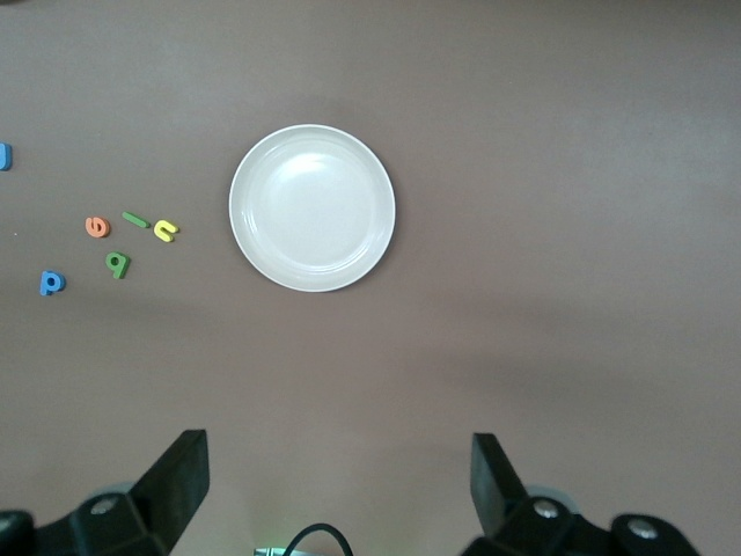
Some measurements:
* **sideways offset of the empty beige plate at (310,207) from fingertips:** 6.3 centimetres left
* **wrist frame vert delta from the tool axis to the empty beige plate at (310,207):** 10.2 centimetres up
